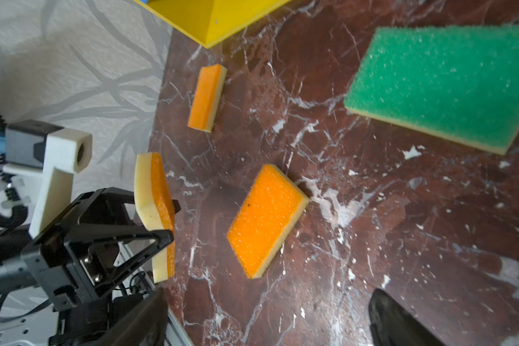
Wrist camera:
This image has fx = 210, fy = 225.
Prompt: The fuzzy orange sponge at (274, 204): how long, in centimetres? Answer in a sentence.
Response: The object referred to as the fuzzy orange sponge at (274, 204) is roughly 11.7 centimetres long.

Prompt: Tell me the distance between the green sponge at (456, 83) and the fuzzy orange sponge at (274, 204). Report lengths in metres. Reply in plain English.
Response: Straight-line distance, the green sponge at (456, 83) to the fuzzy orange sponge at (274, 204): 0.181 metres.

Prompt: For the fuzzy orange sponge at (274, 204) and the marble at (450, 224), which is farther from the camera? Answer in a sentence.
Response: For the fuzzy orange sponge at (274, 204) versus the marble at (450, 224), the deeper object is the fuzzy orange sponge.

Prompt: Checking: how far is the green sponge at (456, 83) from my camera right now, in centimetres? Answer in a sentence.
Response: The camera is separated from the green sponge at (456, 83) by 14.7 centimetres.

